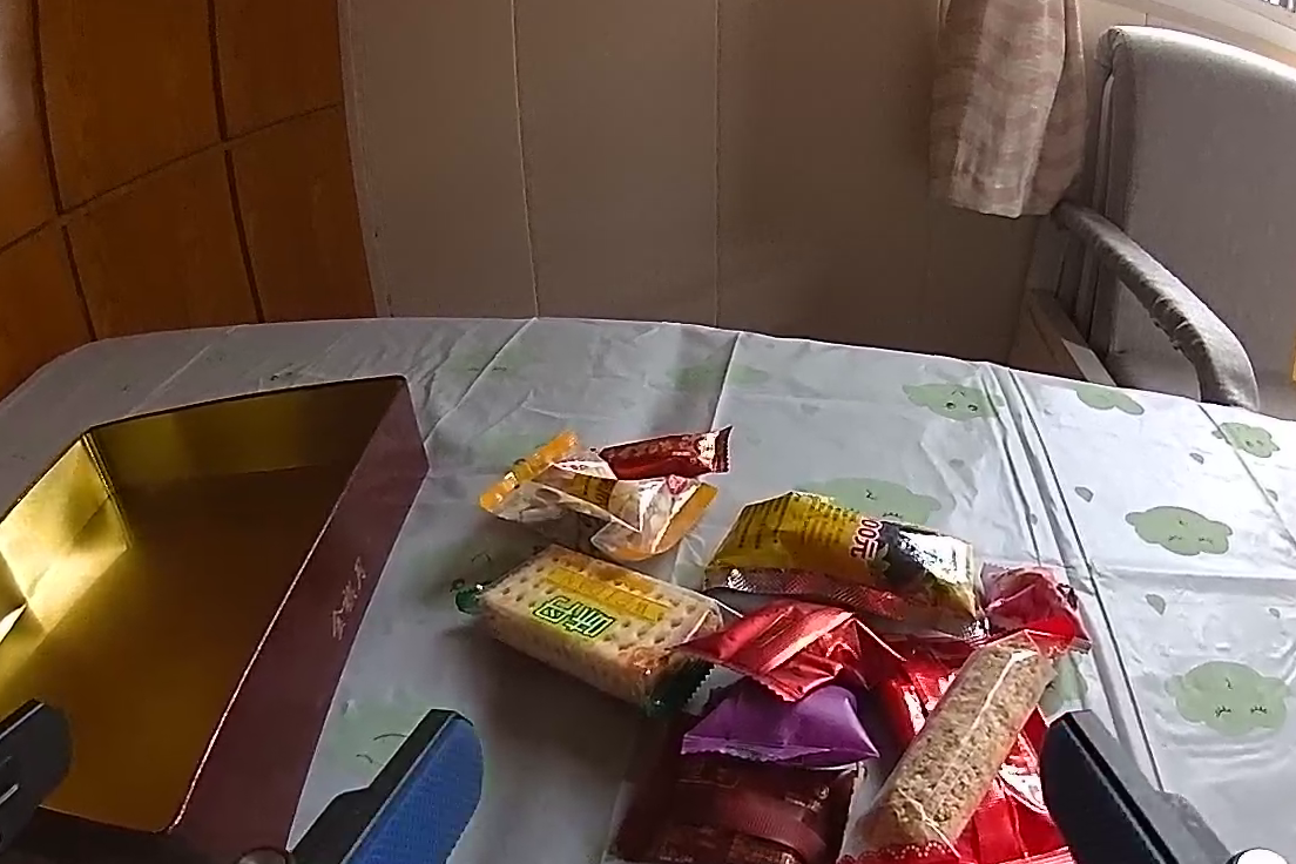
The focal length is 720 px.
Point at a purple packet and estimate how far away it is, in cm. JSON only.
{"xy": [781, 723], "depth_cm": 20.8}
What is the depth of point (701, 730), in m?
0.209
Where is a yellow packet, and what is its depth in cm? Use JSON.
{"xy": [844, 554], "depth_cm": 28.3}
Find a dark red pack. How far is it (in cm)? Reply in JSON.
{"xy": [740, 818], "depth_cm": 19.2}
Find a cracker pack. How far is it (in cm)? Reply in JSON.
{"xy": [593, 625], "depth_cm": 25.5}
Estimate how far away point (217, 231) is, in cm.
91.7
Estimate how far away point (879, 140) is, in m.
1.177
